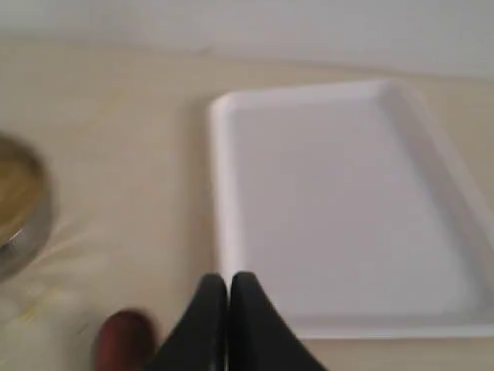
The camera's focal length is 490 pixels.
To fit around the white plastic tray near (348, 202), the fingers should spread 0.207 m.
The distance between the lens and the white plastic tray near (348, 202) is 0.399 m.
